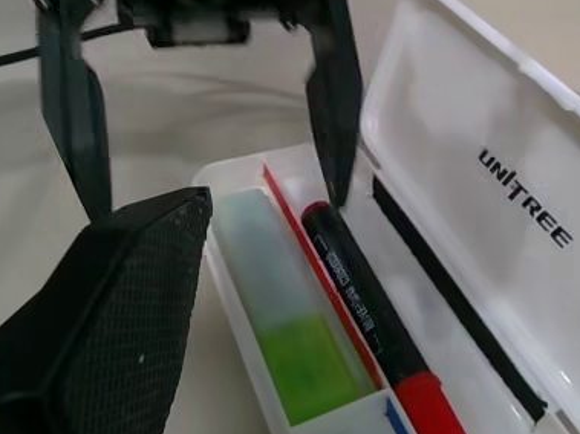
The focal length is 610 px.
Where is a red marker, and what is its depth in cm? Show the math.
Position in the image: (417, 387)
Opposite edges: (371, 349), (404, 330)
Apparent size = sqrt((404 - 371)^2 + (349 - 330)^2) = 38 px
Physical size: about 1.4 cm
Depth = focal length * physical size / apparent size = 610 * 1.4 / 38 = 22.5 cm
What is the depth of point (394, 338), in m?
0.226
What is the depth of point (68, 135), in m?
0.165
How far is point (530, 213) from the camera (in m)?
0.228
